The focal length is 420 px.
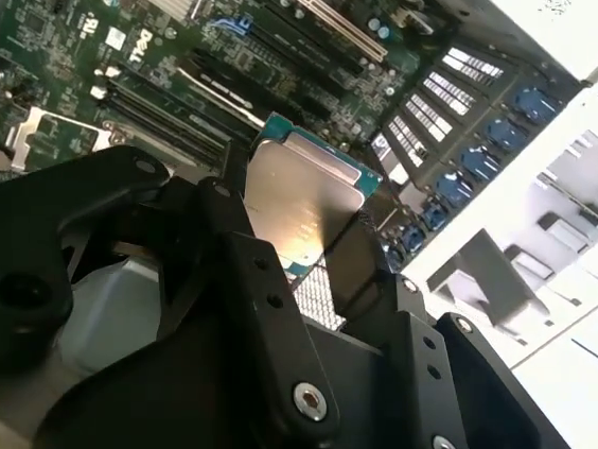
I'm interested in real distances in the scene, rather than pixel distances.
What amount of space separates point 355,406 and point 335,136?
30.2cm

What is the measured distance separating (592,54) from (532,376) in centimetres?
52.1

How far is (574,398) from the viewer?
0.620 meters

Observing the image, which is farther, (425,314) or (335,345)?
(425,314)

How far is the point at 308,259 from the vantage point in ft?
0.519

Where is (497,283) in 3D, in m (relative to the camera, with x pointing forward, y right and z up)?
(0.337, 0.157, -0.047)

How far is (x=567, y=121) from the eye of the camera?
0.198 metres

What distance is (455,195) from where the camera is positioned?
24.7 cm

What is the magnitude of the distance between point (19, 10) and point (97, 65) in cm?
6.3

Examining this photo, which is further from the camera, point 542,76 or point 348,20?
point 348,20

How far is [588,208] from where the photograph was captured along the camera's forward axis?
42.5 cm

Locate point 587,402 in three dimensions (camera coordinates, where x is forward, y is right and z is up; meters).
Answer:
(0.627, 0.419, -0.259)

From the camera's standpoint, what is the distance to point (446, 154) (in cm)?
25.2

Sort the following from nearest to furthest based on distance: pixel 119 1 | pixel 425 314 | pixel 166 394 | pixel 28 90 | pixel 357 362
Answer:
pixel 166 394 < pixel 357 362 < pixel 425 314 < pixel 119 1 < pixel 28 90

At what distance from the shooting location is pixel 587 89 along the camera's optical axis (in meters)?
0.191

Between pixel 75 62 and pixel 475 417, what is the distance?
13.71 inches

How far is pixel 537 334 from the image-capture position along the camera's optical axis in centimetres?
53.4
